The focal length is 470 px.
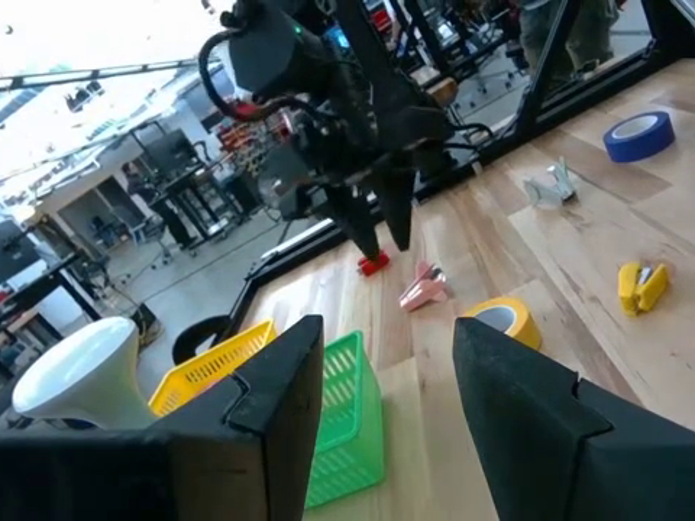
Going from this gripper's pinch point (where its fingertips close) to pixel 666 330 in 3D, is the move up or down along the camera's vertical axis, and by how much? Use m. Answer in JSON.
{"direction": "down", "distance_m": 0.025}

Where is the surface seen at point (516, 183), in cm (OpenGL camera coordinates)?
(22.5, 10.3, -62.0)

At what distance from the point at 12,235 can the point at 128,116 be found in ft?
5.340

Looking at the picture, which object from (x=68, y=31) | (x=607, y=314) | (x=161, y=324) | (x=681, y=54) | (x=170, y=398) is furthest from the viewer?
(x=68, y=31)

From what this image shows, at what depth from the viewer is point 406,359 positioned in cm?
42.6

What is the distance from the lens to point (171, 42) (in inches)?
179.60

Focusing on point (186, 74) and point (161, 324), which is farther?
point (186, 74)

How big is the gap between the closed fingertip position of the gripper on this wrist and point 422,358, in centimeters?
31.7

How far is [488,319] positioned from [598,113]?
0.466m

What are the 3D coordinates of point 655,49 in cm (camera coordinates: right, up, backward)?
(45.2, 31.0, -67.8)

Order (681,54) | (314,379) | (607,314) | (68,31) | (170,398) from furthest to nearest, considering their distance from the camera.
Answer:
(68,31) → (681,54) → (170,398) → (607,314) → (314,379)

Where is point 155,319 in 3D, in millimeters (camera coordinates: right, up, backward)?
(-1633, -500, -3999)

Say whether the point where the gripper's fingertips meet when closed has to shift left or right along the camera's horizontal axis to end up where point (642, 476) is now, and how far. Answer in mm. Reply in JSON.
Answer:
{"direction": "right", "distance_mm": 20}

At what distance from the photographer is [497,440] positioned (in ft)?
0.273

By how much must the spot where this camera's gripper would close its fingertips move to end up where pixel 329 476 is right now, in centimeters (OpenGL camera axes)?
(-2.4, -12.5, -20.3)

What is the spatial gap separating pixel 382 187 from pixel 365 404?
0.628 ft

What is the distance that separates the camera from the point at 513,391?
0.077 m

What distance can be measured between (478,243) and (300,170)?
9.54 inches

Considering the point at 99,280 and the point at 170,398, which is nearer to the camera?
the point at 170,398

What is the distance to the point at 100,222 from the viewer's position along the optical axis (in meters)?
4.525

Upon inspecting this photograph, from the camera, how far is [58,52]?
423.4 centimetres

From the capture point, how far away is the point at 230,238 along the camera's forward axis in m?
4.616

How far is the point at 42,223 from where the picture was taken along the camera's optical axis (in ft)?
14.074

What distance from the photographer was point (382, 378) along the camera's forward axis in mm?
421

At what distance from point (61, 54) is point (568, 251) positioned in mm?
5083

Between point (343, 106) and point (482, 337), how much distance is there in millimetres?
367

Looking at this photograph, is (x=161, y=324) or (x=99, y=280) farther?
(x=99, y=280)
